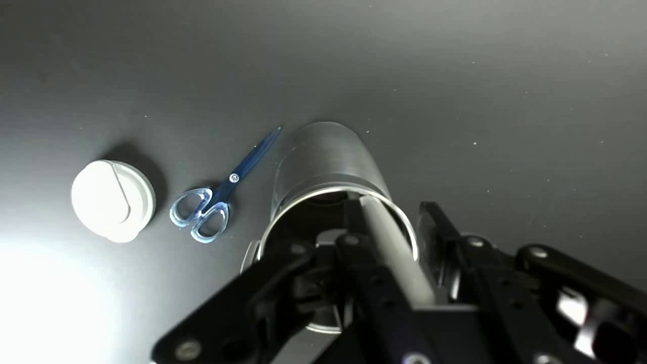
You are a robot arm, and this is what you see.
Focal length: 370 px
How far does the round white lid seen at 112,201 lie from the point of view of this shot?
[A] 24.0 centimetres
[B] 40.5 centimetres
B

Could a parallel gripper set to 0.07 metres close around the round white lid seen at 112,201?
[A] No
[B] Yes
A

